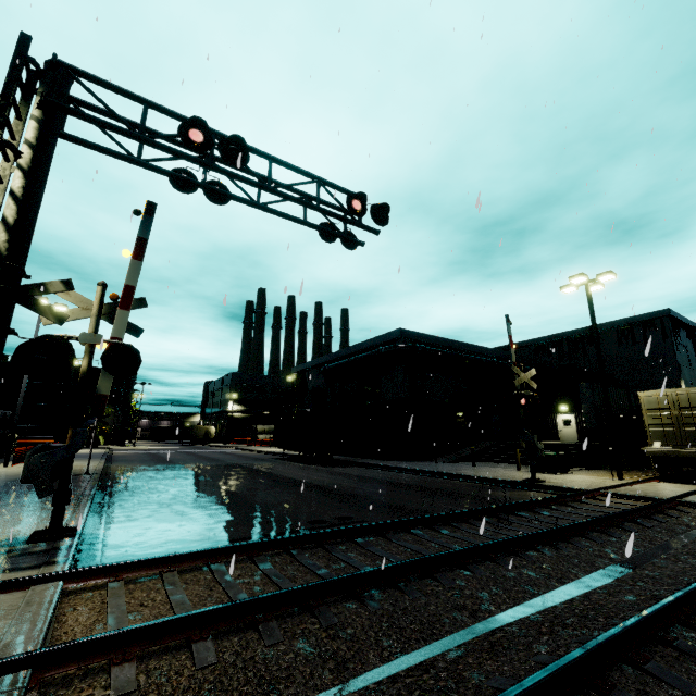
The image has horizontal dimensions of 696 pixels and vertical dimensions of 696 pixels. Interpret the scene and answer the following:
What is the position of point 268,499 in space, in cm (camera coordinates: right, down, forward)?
(-275, 522, 1197)

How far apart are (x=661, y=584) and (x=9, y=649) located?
7931 millimetres

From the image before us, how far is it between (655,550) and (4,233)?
13296 millimetres

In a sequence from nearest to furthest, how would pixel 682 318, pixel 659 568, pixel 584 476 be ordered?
1. pixel 659 568
2. pixel 584 476
3. pixel 682 318

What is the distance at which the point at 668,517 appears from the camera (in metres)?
9.40

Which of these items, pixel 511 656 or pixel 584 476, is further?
pixel 584 476

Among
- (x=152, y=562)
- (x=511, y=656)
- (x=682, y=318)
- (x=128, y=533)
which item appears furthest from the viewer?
(x=682, y=318)

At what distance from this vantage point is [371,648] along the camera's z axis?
3.60 meters

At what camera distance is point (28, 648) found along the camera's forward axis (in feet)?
10.3

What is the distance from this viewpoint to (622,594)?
4.84 metres

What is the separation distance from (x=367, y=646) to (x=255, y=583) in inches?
81.2

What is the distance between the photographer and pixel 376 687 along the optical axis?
305 cm

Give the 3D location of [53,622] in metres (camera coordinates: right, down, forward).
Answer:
(-3.23, 3.02, 3.82)

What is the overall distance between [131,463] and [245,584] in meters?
25.7

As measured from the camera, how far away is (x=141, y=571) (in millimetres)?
5027

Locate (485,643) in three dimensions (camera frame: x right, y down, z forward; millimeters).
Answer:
(1471, 3157, 3721)

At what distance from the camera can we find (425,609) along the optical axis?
435cm

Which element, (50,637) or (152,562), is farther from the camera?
(152,562)

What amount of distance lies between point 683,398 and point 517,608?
1742 centimetres

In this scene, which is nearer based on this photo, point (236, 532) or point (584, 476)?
point (236, 532)

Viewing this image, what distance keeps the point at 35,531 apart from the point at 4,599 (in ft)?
10.5

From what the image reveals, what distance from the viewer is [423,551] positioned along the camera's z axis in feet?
20.8

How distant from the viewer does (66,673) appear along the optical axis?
3.05 meters
